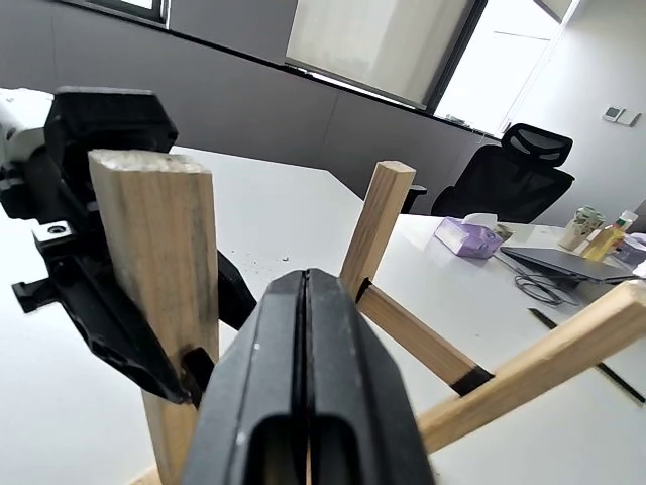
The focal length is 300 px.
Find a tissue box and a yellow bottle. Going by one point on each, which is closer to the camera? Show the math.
Tissue box: pixel (467, 239), depth ≈ 72.8 cm
Yellow bottle: pixel (609, 237), depth ≈ 95.6 cm
Comparison: 72.8 < 95.6
Closer: tissue box
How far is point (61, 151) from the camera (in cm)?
11.5
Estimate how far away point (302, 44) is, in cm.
137.1
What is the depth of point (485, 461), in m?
0.312
